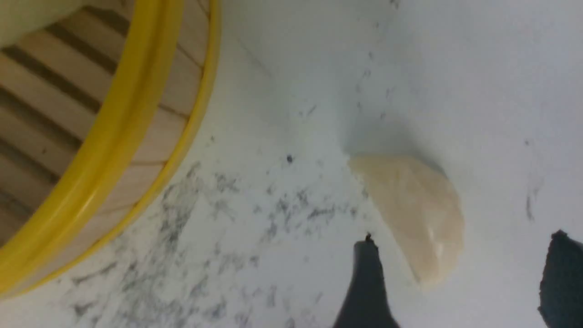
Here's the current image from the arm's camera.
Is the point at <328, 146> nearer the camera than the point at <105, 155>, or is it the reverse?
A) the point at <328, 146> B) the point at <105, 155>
B)
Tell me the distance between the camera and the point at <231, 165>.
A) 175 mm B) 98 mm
A)
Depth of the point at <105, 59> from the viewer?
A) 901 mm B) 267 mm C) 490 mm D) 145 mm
D)
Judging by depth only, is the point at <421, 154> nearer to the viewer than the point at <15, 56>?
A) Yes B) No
B)
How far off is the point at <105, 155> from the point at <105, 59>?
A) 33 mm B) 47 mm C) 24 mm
B)
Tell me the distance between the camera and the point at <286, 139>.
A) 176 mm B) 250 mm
A)
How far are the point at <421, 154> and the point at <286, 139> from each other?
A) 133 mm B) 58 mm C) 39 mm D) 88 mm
B)
